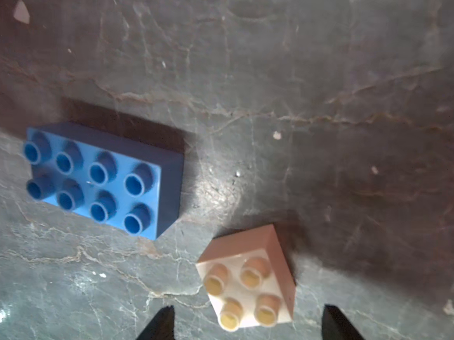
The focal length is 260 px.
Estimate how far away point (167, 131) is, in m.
0.12
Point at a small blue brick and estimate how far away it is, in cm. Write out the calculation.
Location: (113, 179)
Edges: (24, 156), (179, 201)
Apparent size = sqrt((179 - 24)^2 + (201 - 156)^2) = 161 px
Real size: about 6.7 cm
Distance = focal length * real size / apparent size = 260 * 6.7 / 161 = 10.8 cm
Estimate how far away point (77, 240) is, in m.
0.15
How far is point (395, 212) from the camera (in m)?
0.10
